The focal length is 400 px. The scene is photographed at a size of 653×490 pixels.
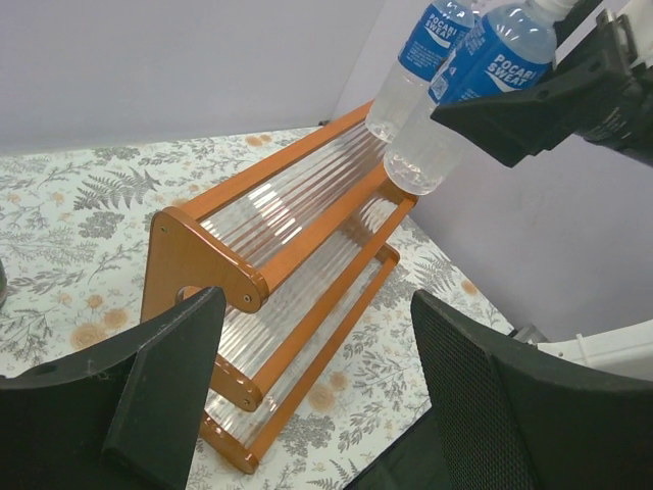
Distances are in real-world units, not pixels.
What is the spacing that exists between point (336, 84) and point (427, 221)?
0.431 metres

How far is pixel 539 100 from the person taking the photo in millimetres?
280

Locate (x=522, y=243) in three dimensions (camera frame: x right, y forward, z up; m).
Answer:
(0.429, 0.835, 0.011)

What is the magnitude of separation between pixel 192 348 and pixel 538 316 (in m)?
0.900

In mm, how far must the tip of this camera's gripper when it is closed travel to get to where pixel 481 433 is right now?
77

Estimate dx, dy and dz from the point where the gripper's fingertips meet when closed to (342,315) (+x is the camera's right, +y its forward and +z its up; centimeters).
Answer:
(4.3, 54.4, -9.8)

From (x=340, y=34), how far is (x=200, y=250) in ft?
2.702

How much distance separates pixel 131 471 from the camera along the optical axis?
80mm

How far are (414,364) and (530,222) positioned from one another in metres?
0.391

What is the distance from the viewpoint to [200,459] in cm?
47.2

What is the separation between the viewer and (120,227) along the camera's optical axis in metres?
0.644

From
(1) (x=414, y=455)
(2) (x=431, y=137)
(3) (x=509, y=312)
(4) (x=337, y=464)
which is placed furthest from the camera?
(3) (x=509, y=312)

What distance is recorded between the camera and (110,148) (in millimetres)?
750

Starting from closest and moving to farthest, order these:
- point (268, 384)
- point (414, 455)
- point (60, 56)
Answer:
1. point (268, 384)
2. point (414, 455)
3. point (60, 56)

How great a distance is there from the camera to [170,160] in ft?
2.591

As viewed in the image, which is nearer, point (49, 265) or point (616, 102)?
point (616, 102)

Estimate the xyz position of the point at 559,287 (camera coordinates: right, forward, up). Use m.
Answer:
(0.489, 0.804, -0.078)

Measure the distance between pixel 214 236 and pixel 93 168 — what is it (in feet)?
1.674

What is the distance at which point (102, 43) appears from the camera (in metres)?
0.645

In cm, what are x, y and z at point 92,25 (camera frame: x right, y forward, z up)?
(-35.3, 61.6, 34.9)

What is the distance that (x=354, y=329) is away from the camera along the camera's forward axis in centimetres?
68.8

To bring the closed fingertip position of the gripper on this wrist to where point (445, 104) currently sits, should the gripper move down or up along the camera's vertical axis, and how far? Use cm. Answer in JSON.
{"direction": "up", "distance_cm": 13.3}

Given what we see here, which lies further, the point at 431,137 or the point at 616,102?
the point at 431,137

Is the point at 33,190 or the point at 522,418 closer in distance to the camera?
the point at 522,418

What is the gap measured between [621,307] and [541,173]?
0.291 m

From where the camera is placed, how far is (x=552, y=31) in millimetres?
277

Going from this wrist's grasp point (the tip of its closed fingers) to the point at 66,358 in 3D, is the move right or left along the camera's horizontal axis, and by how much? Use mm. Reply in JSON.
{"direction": "left", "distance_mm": 51}
